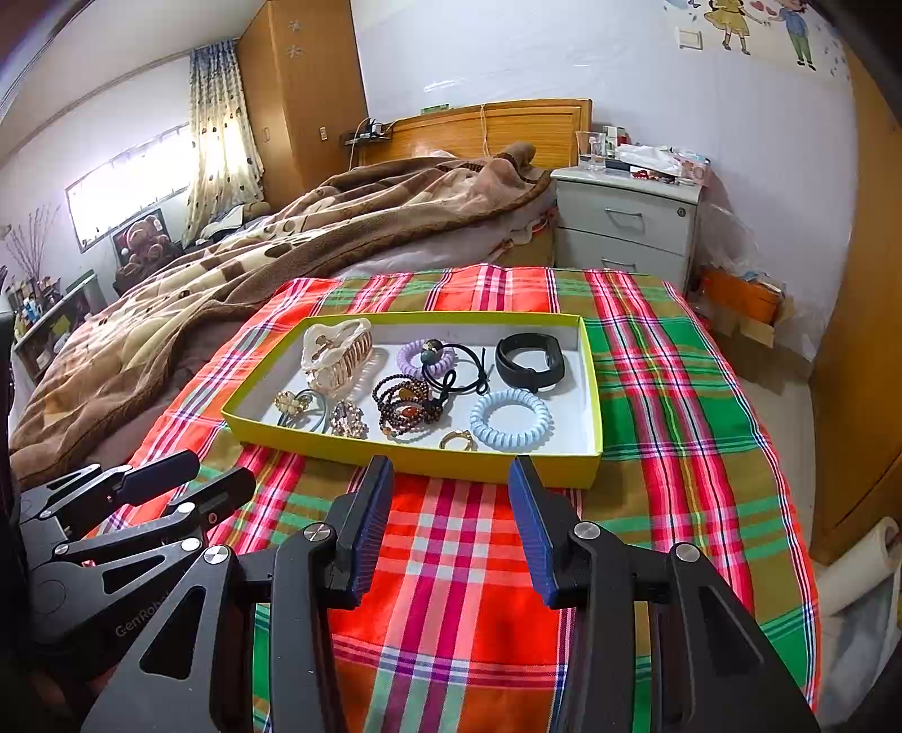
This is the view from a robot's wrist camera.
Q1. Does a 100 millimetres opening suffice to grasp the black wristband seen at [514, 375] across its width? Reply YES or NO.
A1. YES

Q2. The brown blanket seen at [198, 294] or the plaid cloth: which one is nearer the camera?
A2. the plaid cloth

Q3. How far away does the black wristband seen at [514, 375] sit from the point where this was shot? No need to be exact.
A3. 259 millimetres

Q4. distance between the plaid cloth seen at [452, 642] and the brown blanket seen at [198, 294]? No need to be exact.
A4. 918 millimetres

